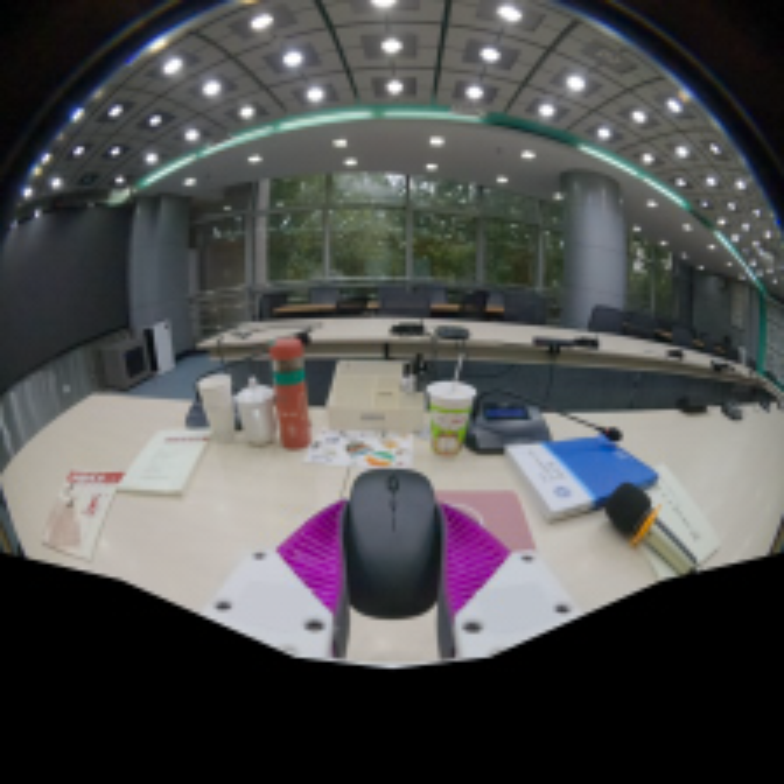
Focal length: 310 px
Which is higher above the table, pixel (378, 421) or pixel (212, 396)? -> Pixel (212, 396)
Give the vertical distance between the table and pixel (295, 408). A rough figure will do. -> 9 cm
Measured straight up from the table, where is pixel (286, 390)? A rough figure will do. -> 13 cm
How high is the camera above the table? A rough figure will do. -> 33 cm
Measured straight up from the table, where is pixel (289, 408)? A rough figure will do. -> 9 cm
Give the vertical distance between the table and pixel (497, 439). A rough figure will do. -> 2 cm
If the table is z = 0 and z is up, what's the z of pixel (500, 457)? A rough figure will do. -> 0 cm
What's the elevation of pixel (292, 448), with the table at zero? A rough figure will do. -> 0 cm
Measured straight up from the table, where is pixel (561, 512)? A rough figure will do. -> 2 cm
